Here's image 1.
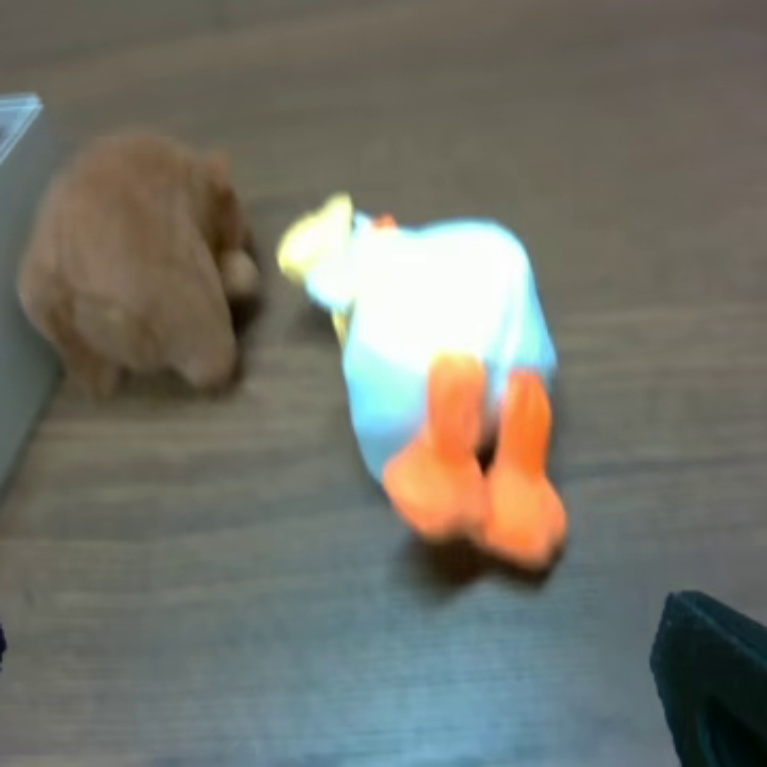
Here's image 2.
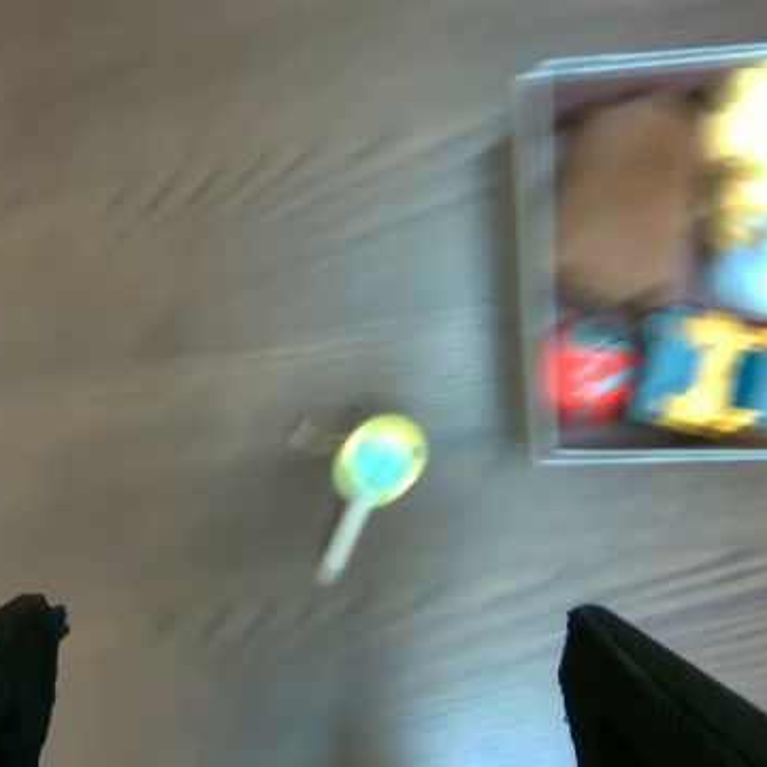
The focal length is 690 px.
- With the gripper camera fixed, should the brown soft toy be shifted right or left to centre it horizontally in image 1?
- right
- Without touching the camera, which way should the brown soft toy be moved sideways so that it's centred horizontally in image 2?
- left
